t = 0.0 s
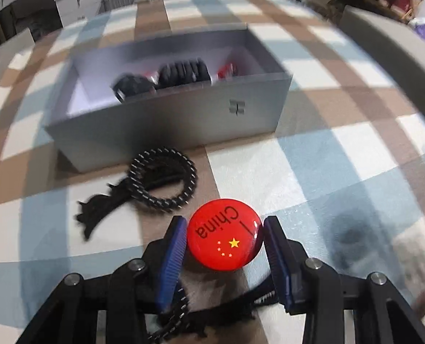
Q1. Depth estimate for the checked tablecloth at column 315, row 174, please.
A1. It's 6.9 inches away.

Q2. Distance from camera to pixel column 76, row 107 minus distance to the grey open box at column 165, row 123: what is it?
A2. Approximately 1.0 inches.

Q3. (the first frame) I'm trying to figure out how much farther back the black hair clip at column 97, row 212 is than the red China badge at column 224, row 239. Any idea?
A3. By about 1.5 inches.

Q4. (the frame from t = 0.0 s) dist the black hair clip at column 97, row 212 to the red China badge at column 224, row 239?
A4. Around 4.0 inches, point to point.

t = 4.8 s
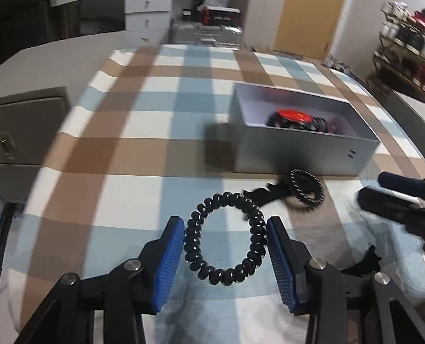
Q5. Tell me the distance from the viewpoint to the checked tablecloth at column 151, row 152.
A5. 10.1 inches.

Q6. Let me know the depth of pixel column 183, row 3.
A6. 60.5 inches, roughly.

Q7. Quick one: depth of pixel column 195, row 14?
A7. The depth is 49.4 inches.

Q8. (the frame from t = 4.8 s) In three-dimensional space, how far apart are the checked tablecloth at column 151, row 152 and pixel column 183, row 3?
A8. Close to 76.5 inches.

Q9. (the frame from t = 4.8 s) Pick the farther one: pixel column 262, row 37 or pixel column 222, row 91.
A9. Pixel column 262, row 37 lies farther out.

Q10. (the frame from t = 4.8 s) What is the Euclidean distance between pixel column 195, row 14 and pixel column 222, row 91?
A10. Looks like 50.8 inches.

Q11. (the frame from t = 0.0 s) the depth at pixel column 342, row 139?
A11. 7.7 inches.

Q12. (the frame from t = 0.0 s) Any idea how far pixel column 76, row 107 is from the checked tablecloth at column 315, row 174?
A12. roughly 8.9 inches

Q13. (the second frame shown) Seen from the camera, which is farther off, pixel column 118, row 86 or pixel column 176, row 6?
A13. It's pixel column 176, row 6.

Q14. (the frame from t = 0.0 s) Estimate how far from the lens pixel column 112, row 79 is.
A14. The camera is 8.0 inches from pixel column 112, row 79.

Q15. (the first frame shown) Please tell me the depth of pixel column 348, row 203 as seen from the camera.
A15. Roughly 6.3 inches from the viewpoint.

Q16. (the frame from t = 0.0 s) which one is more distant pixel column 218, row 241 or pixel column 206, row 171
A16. The more distant is pixel column 206, row 171.

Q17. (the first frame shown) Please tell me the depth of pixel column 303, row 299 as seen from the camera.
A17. The camera is 2.5 inches from pixel column 303, row 299.

